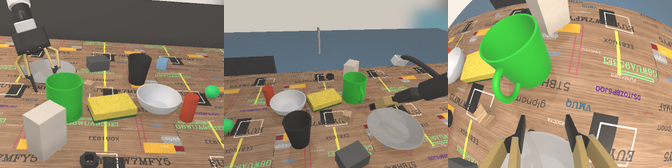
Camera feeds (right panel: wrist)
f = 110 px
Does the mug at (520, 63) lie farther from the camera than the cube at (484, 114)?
no

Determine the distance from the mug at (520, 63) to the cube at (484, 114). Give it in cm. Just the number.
11.4

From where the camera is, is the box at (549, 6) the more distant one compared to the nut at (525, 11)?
no

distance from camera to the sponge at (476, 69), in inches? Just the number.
7.5

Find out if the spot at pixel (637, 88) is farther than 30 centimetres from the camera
no

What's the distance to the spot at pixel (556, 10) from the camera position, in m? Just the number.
0.187

